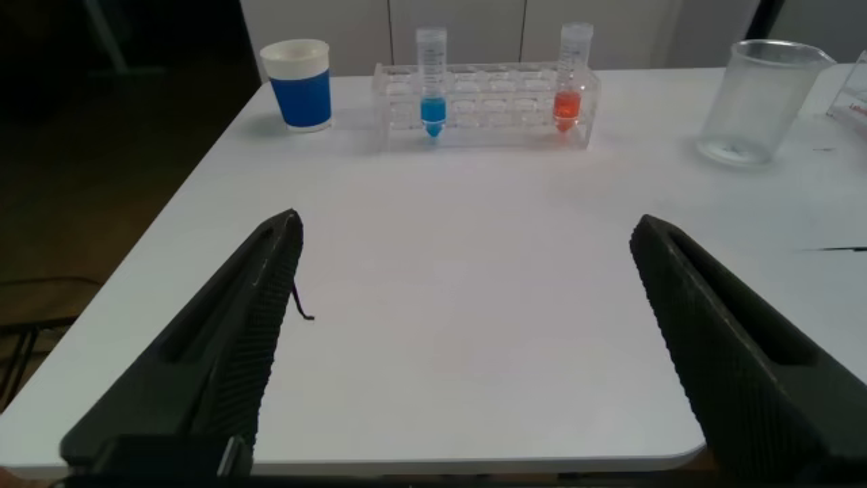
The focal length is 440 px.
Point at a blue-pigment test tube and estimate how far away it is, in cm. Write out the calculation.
Location: (428, 34)
Edge pixels: (431, 27), (431, 136)
Size in pixels = 136 − 27 = 109 px
Physical size ≈ 10.9 cm
Depth = focal length × physical size / size in pixels = 440 × 10.9 / 109 = 44.0 cm
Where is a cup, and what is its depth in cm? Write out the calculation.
Location: (293, 90)
Edge pixels: (294, 39), (297, 130)
Size in pixels = √((297 − 294)² + (130 − 39)²) = 91 px
Physical size ≈ 10.7 cm
Depth = focal length × physical size / size in pixels = 440 × 10.7 / 91 = 51.7 cm
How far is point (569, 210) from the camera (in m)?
0.404
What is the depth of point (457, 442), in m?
0.247
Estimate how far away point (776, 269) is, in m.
0.342
